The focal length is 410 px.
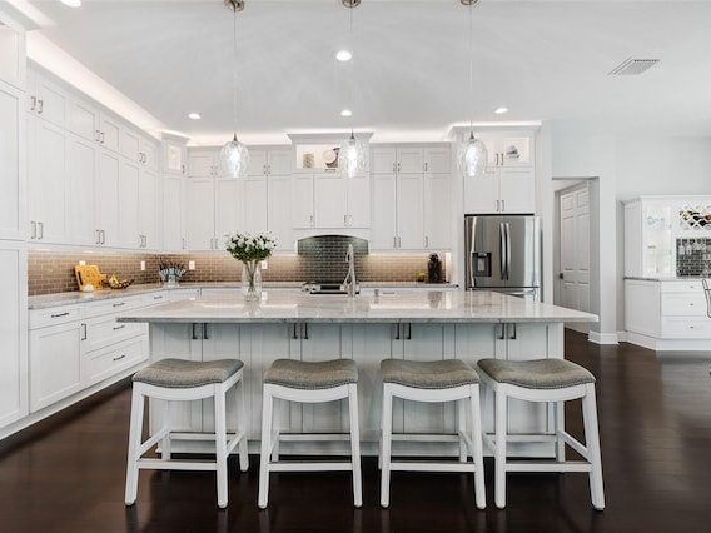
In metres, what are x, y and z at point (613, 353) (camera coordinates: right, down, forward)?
(3.19, 1.07, 5.23)

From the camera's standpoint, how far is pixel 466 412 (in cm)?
241

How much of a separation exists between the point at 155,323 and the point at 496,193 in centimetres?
420

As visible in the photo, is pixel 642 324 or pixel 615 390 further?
pixel 642 324

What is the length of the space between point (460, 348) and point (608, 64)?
2893 mm

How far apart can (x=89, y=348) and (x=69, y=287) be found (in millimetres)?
973

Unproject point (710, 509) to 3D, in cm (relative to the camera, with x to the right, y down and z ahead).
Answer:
(168, 115, 201)

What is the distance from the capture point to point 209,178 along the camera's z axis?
220 inches

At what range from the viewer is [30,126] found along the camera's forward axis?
3.16m

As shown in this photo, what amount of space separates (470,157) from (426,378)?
5.45 feet

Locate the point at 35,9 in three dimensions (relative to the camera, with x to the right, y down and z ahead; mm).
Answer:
(-2122, -1706, 2688)

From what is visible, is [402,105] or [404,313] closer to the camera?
[404,313]

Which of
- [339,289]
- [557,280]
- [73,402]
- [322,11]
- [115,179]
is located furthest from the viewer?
[557,280]

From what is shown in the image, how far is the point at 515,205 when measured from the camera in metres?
5.15

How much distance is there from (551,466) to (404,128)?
4194 mm

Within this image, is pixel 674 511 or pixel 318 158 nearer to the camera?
pixel 674 511

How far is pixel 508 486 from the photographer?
2.22 meters

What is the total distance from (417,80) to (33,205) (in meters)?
3.41

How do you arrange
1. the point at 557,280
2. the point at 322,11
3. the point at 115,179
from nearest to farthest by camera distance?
the point at 322,11
the point at 115,179
the point at 557,280

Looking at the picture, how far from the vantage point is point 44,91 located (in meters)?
3.29

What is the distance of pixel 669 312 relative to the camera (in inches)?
208

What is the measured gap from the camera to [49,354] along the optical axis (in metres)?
3.05

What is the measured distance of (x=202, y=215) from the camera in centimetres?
561
